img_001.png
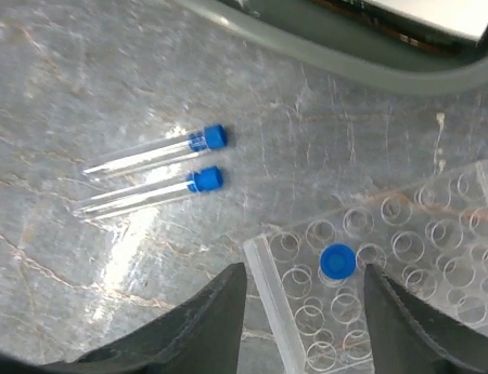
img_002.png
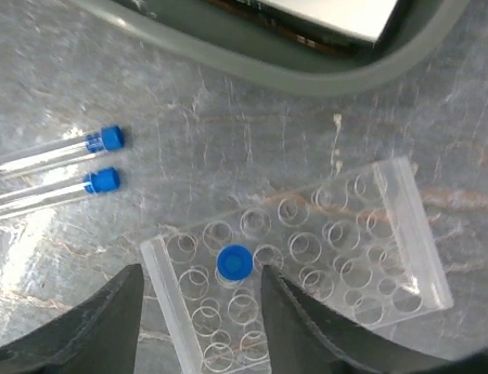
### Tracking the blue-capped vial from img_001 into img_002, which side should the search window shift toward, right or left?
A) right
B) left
B) left

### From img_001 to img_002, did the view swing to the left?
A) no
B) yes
A) no

